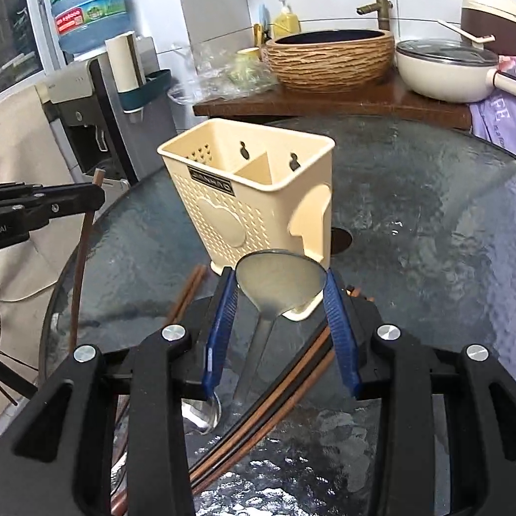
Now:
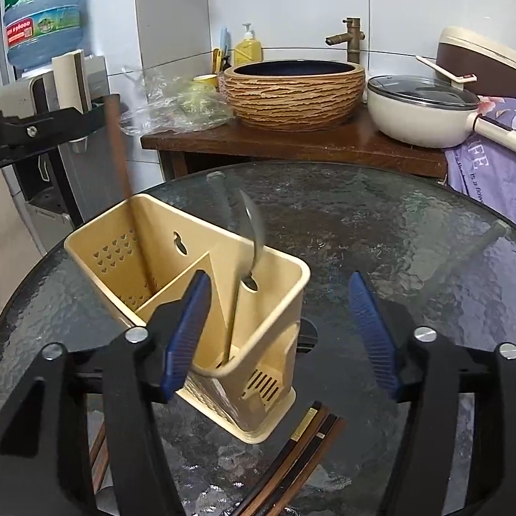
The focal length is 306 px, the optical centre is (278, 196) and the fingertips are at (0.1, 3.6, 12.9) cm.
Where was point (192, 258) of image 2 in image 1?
[254, 159]
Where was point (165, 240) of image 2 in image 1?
[234, 150]
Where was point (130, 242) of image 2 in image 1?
[210, 151]
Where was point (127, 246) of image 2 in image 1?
[209, 154]
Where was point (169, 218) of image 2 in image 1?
[237, 132]
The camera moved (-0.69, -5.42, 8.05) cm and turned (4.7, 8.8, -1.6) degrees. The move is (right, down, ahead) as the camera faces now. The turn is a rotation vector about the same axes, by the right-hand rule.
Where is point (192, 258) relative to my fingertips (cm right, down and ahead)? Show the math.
Same point in image 1: (254, 159)
Lens distortion: small
Corrected for the turn = (254, 159) rotated by (-4.7, -8.8, 1.6) degrees = (207, 182)
Parallax in y = 182 - 258 = -76 px
Pixels from centre = 182 - 196 = -14 px
Depth = (focal length × move down - pixels from centre × move ahead) / parallax = (306 × (-5.42) - (-14) × 8.05) / (-76) = (-1658.52 - (-112.7)) / (-76) = -1545.82 / (-76) = 20.3 cm
Right of the camera ≈ -6.0 cm
Down from the camera ≈ 4.3 cm
From the fingertips = (right, down, depth) - fingertips = (-6.0, 4.3, 20.3) - (0.1, 3.6, 12.9) = (-6.1, 0.7, 7.4) cm
Would closing now pinch that exact spot? no
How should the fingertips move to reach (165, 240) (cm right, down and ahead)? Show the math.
Same point in image 1: (234, 150)
Lens distortion: small
Corrected for the turn = (234, 150) rotated by (-4.7, -8.8, 1.6) degrees = (186, 172)
Parallax in y = 172 - 240 = -68 px
Pixels from centre = 172 - 196 = -24 px
Depth = (focal length × move down - pixels from centre × move ahead) / parallax = (306 × (-5.42) - (-24) × 8.05) / (-68) = (-1658.52 - (-193.2)) / (-68) = -1465.32 / (-68) = 21.5 cm
Right of the camera ≈ -8.5 cm
Down from the camera ≈ 3.3 cm
From the fingertips = (right, down, depth) - fingertips = (-8.5, 3.3, 21.5) - (0.1, 3.6, 12.9) = (-8.6, -0.3, 8.6) cm
Would closing now pinch that exact spot? no
